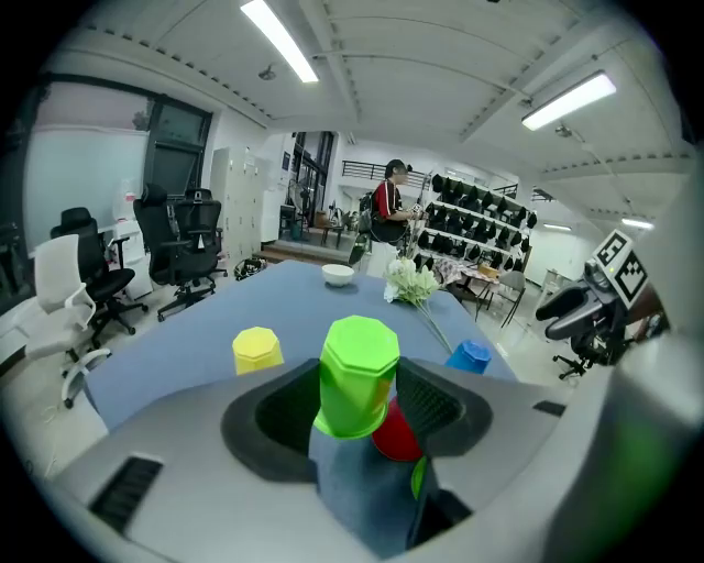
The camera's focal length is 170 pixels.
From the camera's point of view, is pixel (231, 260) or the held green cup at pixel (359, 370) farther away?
Pixel (231, 260).
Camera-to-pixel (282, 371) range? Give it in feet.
About 0.2 feet from the camera.
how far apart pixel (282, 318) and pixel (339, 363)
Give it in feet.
0.9 feet or so.
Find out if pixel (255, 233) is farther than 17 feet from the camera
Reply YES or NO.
NO
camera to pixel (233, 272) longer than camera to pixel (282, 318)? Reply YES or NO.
YES
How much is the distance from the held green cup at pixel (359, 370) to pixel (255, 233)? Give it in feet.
Best guess: 11.2 feet.
